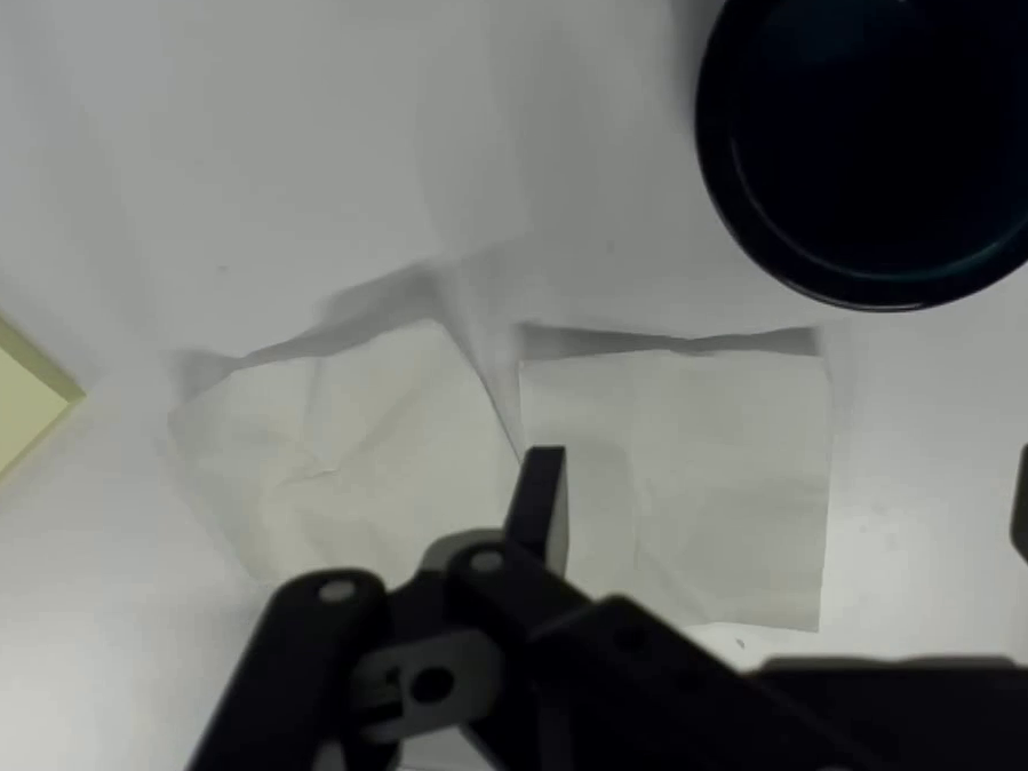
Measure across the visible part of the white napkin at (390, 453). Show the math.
Physical size ≈ 13.1 cm
Endpoints: (200, 513), (497, 421)
Apparent size = √((497 − 200)² + (513 − 421)²) = 311 px
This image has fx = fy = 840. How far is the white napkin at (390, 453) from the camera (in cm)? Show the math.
Depth = focal length × physical size ÷ apparent size = 840 × 13.1 ÷ 311 = 35.4 cm
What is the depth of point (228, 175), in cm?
30.1
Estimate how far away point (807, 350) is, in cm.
32.4
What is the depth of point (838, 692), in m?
0.091
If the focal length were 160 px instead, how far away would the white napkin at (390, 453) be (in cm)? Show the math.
Depth = focal length × physical size ÷ apparent size = 160 × 13.1 ÷ 311 = 6.7 cm
